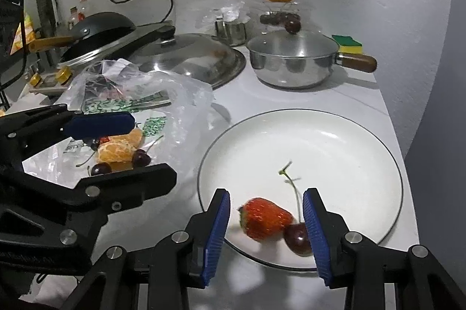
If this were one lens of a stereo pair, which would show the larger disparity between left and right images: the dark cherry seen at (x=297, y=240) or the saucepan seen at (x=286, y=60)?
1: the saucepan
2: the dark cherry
2
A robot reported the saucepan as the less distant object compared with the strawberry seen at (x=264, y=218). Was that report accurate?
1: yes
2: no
2
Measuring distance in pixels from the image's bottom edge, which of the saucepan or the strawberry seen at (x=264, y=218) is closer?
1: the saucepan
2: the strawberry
2
